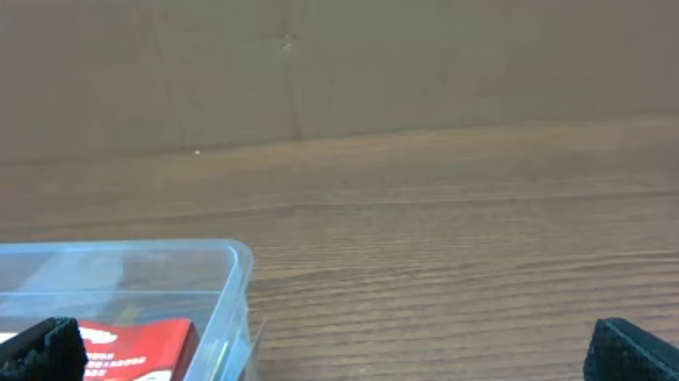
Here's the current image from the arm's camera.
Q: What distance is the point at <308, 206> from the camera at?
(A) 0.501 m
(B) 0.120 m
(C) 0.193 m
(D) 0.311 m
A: A
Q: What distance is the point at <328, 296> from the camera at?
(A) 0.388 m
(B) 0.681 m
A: A
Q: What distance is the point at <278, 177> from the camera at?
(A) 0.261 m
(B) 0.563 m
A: B
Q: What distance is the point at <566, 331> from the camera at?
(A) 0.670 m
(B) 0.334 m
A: B
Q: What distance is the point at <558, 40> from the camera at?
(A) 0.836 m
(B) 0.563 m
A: B
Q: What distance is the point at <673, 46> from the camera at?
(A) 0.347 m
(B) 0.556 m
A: B
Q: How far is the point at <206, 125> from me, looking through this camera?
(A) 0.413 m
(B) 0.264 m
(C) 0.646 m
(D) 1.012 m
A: C
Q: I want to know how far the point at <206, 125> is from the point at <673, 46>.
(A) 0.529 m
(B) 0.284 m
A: A
